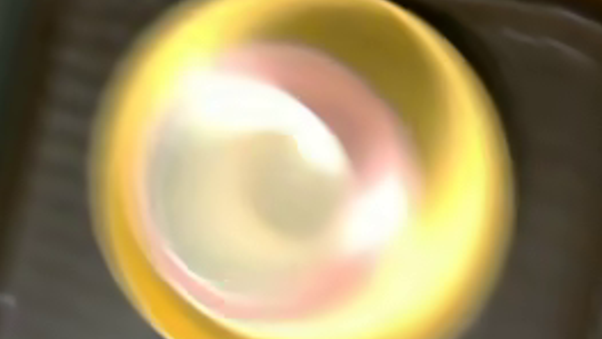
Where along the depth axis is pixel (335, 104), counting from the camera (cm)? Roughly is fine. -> Estimated at 30 centimeters.
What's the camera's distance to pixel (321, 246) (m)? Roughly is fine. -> Maybe 0.31 meters.
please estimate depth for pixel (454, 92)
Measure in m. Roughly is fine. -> About 0.32 meters from the camera.
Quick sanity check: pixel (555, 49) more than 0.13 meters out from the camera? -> yes
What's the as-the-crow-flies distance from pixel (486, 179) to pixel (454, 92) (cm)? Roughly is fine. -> ~4 centimeters
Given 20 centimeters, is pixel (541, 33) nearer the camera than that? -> no
